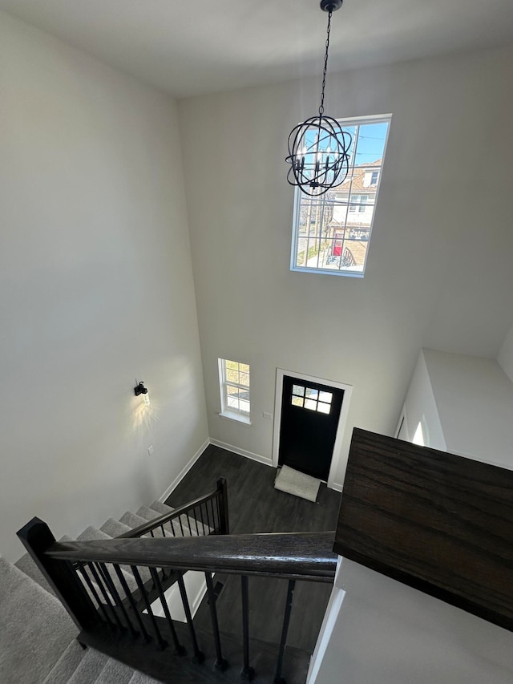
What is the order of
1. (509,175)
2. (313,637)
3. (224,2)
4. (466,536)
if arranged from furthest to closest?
(313,637)
(509,175)
(224,2)
(466,536)

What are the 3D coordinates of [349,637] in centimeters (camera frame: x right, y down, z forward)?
(15, 46, 48)

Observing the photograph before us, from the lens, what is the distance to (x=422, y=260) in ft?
10.2

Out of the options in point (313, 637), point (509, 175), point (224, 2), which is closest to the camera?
point (224, 2)

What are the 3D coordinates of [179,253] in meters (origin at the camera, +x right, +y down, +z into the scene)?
(-1.02, -1.16, 4.05)

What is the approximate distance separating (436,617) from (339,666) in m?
0.19

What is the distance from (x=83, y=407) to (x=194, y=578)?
2315 millimetres

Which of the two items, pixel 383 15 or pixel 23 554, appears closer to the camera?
pixel 383 15

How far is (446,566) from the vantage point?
429mm

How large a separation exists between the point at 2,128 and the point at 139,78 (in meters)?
1.52

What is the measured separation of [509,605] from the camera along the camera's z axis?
39cm

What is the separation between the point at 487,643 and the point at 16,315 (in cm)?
295

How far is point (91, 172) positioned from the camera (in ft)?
9.00

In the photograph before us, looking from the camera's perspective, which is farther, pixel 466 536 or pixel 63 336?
pixel 63 336

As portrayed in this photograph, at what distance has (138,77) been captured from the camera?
295 centimetres

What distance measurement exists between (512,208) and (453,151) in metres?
0.71

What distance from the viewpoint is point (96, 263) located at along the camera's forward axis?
9.64 ft

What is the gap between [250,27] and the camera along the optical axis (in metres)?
2.17

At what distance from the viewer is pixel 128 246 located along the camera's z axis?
129 inches

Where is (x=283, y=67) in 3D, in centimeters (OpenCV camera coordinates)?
(24, -245, 274)

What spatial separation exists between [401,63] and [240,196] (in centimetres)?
188

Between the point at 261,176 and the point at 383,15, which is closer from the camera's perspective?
the point at 383,15

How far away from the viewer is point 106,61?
104 inches
